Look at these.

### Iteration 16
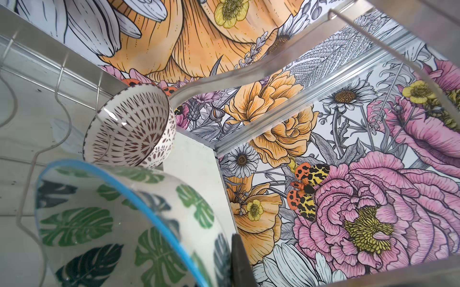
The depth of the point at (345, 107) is 0.47 meters.
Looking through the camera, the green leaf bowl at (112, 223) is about 0.11 meters away.
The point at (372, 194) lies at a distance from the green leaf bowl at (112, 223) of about 0.53 meters.

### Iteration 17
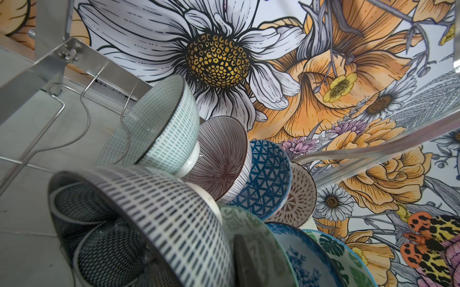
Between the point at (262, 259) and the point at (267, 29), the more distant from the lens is the point at (267, 29).
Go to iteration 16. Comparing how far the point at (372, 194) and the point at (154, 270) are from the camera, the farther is the point at (372, 194).
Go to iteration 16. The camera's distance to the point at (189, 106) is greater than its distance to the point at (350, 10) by 0.27 meters.
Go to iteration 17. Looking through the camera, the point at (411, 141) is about 0.22 meters away.
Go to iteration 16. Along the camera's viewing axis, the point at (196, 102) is 0.41 meters out.
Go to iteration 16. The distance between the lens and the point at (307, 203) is 0.46 meters.
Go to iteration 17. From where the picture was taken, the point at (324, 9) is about 0.23 meters away.
